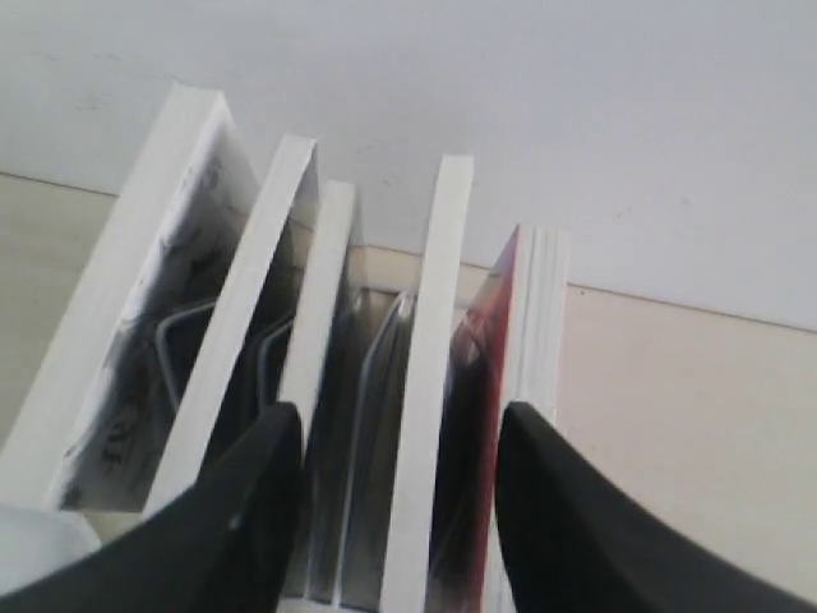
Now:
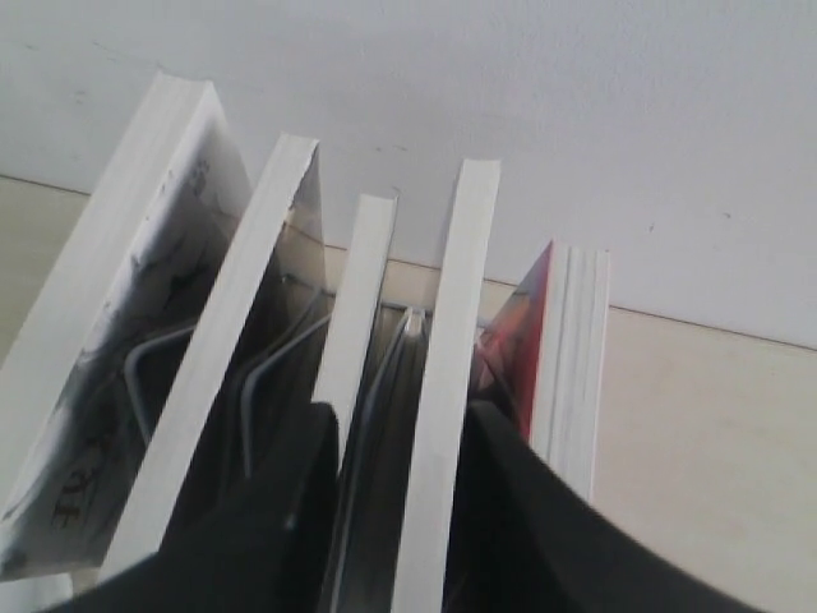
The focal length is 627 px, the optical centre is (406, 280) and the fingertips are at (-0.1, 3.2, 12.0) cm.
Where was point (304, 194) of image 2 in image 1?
[305, 191]
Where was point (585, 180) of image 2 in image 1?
[554, 171]
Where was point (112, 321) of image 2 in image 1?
[146, 295]
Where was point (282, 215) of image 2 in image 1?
[286, 210]
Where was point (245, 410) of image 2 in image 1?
[261, 369]
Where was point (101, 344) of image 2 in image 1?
[137, 314]
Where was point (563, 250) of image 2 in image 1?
[528, 234]
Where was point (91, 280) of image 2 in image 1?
[126, 261]
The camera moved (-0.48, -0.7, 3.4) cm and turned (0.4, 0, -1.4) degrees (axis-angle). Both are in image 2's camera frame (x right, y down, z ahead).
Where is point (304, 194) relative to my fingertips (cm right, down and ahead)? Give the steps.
Same point in image 1: (305, 191)
Lens distortion: small
Corrected for the turn = (305, 191) rotated by (-0.4, 0, 1.4) degrees = (307, 193)
Disparity in x = 307 - 304 = 3 px, too small to triangulate
Estimated depth ≈ 19.9 cm
Right of the camera = (x - centre x) · depth / focal length = (304 - 406) · 19.9 / 627 = -3.2 cm
Down from the camera = (y - centre y) · depth / focal length = (194 - 280) · 19.9 / 627 = -2.7 cm
Offset = (right, down, depth) - fingertips = (-3.2, -2.7, 19.9) - (-0.1, 3.2, 12.0) = (-3.1, -5.9, 7.9) cm
Between the fingers? no
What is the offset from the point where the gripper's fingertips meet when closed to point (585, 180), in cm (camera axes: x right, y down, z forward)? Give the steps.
Same point in image 1: (554, 171)
Lens distortion: small
Corrected for the turn = (554, 171) rotated by (-0.4, 0, 1.4) degrees = (556, 179)
Disparity in x = 556 - 585 = -29 px
Pixels from centre = 556 - 406 = 150 px
Depth = (focal length · move right - pixels from centre · move ahead) / disparity = (627 · (-0.48) - 150 · 3.4) / (-29) = (-300.96 - 510) / (-29) = -810.96 / (-29) = 28.0 cm
Right of the camera = (x - centre x) · depth / focal length = (585 - 406) · 28.0 / 627 = 8.0 cm
Down from the camera = (y - centre y) · depth / focal length = (180 - 280) · 28.0 / 627 = -4.5 cm
Offset = (right, down, depth) - fingertips = (8.0, -4.5, 28.0) - (-0.1, 3.2, 12.0) = (8.1, -7.7, 16.0) cm
Between the fingers? no
